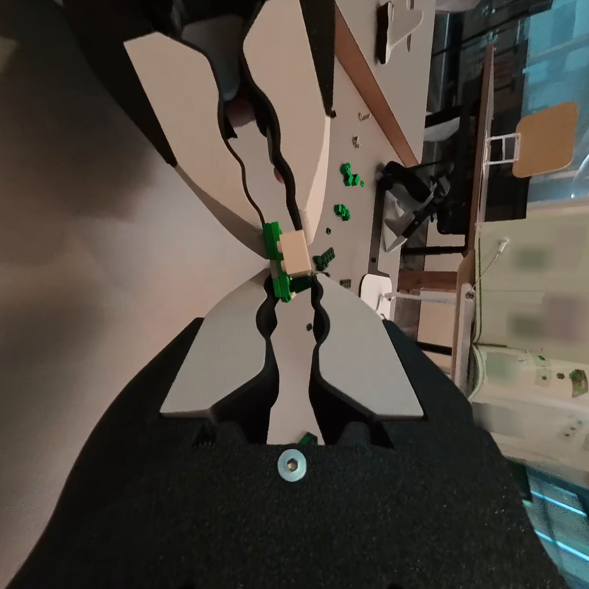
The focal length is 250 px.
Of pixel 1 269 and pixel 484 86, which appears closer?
pixel 1 269

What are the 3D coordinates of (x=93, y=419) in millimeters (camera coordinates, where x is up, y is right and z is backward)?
(-82, -131, -161)

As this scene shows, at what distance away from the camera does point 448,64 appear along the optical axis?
11.463ft

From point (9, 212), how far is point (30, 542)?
0.611 feet

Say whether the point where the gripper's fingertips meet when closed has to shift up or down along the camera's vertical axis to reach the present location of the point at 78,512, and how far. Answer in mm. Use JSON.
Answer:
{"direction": "down", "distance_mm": 50}

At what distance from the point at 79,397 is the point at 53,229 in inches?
4.03

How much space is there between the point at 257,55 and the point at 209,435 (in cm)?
13.2

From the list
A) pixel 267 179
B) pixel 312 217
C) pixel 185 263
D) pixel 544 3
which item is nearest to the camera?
pixel 312 217

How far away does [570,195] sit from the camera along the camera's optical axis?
2.810 m

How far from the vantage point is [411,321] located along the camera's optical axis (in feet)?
11.125

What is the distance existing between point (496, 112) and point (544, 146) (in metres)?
2.976

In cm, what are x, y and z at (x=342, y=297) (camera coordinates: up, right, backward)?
(-0.1, 2.1, -10.6)

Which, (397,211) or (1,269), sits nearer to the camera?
(1,269)

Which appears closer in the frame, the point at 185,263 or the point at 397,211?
the point at 185,263

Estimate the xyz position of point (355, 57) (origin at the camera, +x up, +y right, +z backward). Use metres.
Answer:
(0.328, 0.084, -0.341)

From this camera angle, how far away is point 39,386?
141 millimetres

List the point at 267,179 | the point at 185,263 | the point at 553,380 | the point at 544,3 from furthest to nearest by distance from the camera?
the point at 544,3
the point at 553,380
the point at 267,179
the point at 185,263

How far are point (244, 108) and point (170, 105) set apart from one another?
0.061 metres

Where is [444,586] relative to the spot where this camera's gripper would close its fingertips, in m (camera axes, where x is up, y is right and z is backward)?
(-0.053, 0.022, 0.107)

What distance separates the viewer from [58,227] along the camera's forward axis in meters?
0.142

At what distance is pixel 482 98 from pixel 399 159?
1463mm

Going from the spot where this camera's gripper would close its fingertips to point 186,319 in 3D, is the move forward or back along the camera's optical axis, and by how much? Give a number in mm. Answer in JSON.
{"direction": "forward", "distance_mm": 61}

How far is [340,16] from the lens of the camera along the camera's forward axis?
29.4 cm

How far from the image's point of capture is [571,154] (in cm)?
128.0

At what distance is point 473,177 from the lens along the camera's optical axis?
1.493 m

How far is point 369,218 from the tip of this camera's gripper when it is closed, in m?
0.379

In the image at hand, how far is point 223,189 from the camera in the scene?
10.4cm
